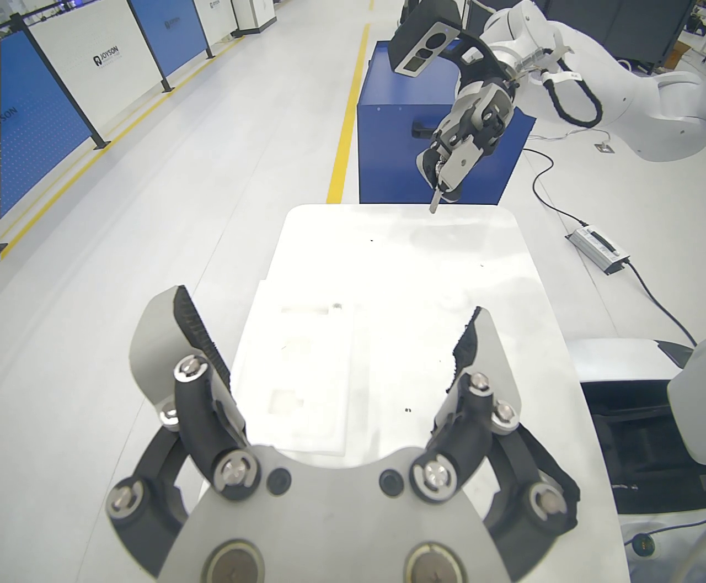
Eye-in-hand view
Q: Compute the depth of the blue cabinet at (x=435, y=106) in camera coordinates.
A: 0.58 m
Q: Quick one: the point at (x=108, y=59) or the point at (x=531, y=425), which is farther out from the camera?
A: the point at (x=108, y=59)
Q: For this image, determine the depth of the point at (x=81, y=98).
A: 2.31 m
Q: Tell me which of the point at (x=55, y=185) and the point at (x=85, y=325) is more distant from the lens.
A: the point at (x=55, y=185)
